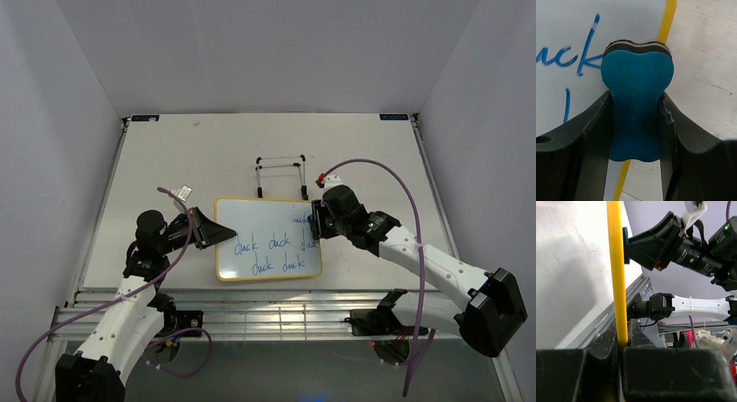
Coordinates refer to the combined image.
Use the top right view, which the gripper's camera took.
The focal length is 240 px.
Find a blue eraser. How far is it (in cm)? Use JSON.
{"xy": [636, 97], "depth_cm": 12.8}
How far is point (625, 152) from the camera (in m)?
0.138
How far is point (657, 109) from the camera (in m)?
0.130
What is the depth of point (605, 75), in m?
0.124
